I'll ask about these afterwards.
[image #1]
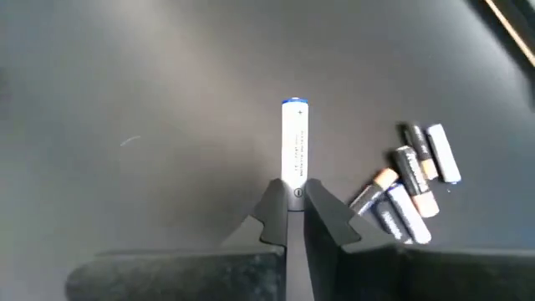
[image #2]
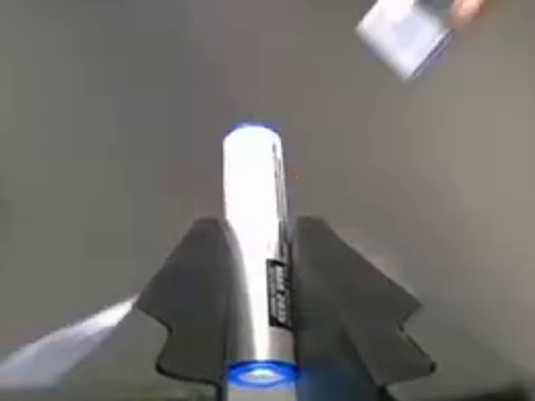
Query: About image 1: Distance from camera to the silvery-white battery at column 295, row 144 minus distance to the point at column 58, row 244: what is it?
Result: -6.0 cm.
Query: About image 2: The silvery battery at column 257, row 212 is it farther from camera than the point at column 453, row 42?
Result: No.
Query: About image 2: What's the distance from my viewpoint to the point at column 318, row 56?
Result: 37.8 cm.
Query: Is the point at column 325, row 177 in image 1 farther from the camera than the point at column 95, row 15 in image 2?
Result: No.
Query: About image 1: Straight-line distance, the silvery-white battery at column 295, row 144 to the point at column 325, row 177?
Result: 9.5 cm.
